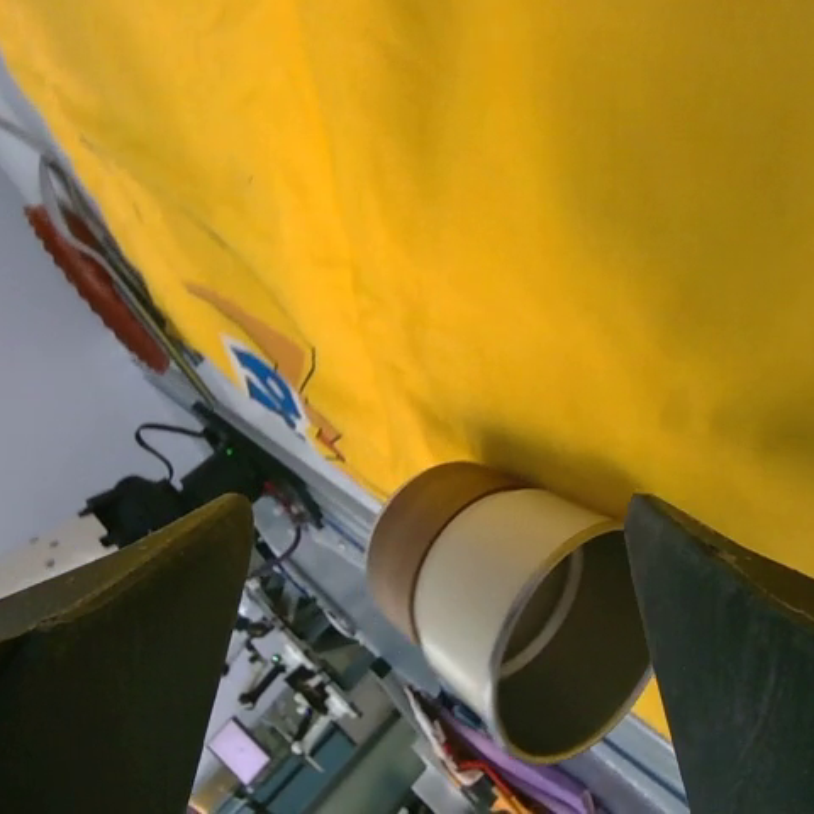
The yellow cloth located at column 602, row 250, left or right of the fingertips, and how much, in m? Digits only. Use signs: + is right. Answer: +0.03
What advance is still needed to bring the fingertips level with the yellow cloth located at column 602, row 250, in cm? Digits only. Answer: 3
